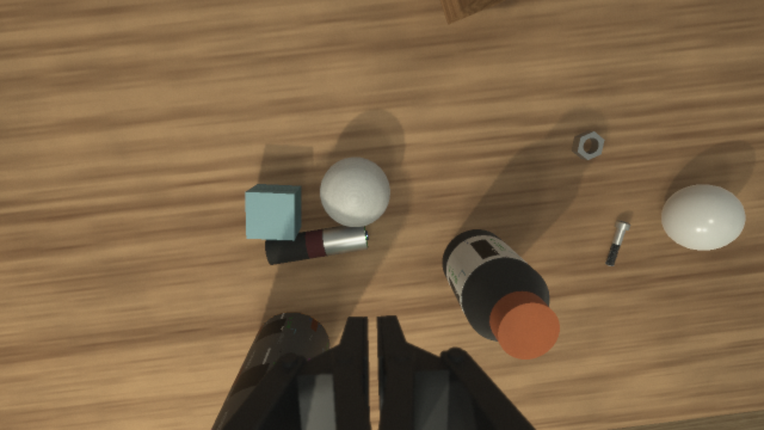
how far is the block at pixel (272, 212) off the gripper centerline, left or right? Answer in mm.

left 58 mm

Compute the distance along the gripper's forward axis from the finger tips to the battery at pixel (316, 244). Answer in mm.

roughly 123 mm

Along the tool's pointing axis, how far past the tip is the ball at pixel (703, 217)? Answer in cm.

roughly 10.6 cm

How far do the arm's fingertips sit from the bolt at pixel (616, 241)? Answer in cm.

roughly 21.8 cm

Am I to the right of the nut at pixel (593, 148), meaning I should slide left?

no

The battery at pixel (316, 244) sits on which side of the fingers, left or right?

left

